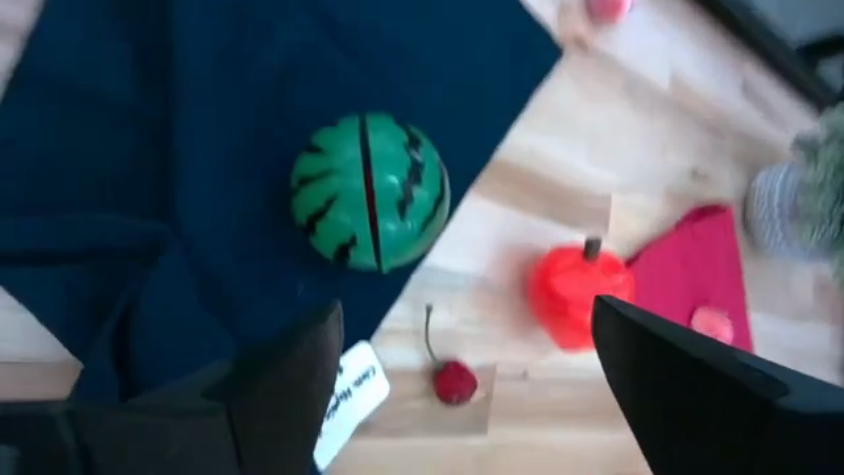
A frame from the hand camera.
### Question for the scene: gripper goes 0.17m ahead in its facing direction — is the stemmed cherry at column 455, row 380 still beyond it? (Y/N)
N

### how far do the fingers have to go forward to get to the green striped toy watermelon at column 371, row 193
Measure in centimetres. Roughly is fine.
About 5cm.

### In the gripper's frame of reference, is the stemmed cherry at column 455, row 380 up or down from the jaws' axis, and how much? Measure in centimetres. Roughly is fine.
Move the gripper 8cm down.

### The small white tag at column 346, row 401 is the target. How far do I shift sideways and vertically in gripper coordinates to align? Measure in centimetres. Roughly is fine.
Shift 5cm to the left and 8cm down.

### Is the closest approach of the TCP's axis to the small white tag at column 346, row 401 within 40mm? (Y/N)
N

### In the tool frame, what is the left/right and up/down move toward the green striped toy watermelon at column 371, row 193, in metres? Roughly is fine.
Move 0.03m to the left and 0.02m up.

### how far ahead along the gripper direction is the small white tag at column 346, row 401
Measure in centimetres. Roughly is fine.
6cm more.

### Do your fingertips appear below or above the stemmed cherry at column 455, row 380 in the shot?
In the shot, the fingertips are above the stemmed cherry at column 455, row 380.

